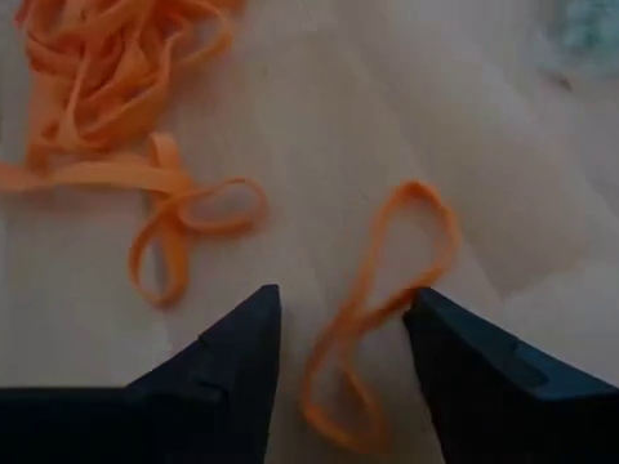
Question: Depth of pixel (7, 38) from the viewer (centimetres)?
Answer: 16.6

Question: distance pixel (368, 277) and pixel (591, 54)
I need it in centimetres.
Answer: 11.6

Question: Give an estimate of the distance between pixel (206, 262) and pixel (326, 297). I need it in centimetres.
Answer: 3.5

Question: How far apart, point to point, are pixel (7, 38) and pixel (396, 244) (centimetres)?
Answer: 17.6

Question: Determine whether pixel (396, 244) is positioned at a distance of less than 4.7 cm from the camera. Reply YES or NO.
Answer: NO

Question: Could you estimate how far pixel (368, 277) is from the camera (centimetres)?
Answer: 11.2

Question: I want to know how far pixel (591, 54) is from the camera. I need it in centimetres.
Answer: 14.6

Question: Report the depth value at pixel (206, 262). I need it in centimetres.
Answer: 11.8

